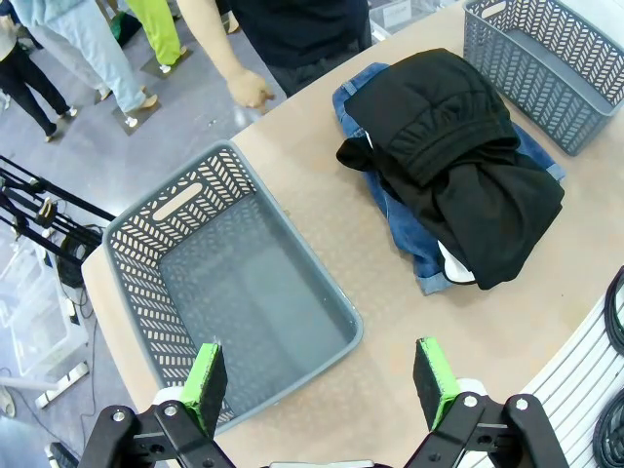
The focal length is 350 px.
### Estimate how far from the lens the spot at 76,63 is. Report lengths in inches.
72.2 inches.

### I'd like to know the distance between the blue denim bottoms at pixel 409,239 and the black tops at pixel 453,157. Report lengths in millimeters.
122 millimeters.

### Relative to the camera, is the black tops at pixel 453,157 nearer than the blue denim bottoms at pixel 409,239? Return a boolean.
True

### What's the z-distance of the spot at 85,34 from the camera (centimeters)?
128.6 centimeters.

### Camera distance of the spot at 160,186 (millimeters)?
432 millimeters.

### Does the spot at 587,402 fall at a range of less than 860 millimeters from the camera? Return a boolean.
True

